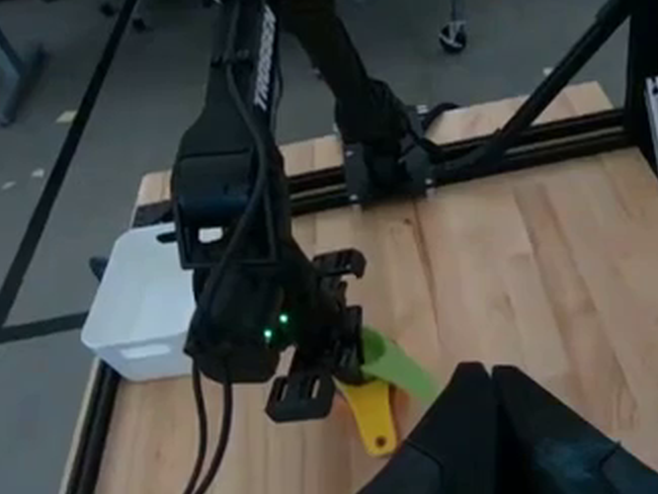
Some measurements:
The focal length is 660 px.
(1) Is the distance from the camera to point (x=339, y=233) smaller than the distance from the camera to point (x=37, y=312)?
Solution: Yes.
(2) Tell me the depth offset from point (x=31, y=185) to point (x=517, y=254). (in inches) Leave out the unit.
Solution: -85.2
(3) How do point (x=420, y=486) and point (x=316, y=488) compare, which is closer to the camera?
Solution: point (x=420, y=486)
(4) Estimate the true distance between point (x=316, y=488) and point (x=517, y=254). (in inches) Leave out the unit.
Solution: 14.8
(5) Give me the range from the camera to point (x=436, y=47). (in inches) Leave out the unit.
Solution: 118.5
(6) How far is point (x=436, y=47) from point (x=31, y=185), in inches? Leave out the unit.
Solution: 72.0
